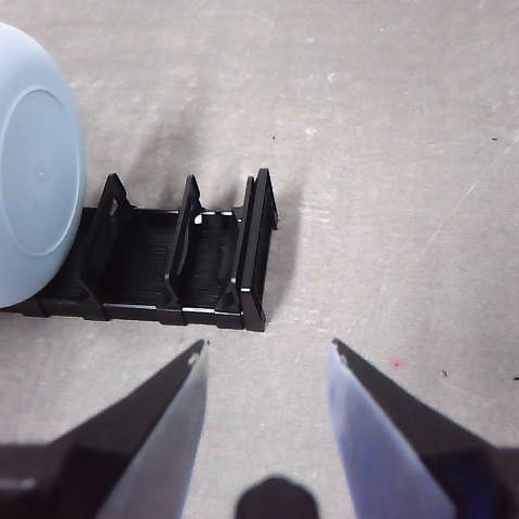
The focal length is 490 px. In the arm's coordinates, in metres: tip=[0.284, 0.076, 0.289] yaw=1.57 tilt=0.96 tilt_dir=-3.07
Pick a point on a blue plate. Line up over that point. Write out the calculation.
Blue plate: pixel (7, 221)
Spot straight below the gripper: (302, 511)
Error right in the image ≈ -0.182 m
Error up in the image ≈ 0.150 m
Image right, in the arm's axes = (cos(yaw), sin(yaw)) = (cos(1.57), sin(1.57)) = (0.001, 1.000)
Image up, in the arm's axes = (-sin(yaw), cos(yaw)) = (-1.000, 0.001)
Move = error right × image right + error up × image up = -0.182 × (0.001, 1.000) + 0.150 × (-1.000, 0.001) = (-0.150, -0.182) m
New position = tip + move = (0.284, 0.076) + (-0.150, -0.182) = (0.134, -0.106) m
Distance to move = √((-0.150)² + (-0.182)²) = 0.236 m
Already lined up (within 0.02 m)? 0.236 ≥ 0.02, so no
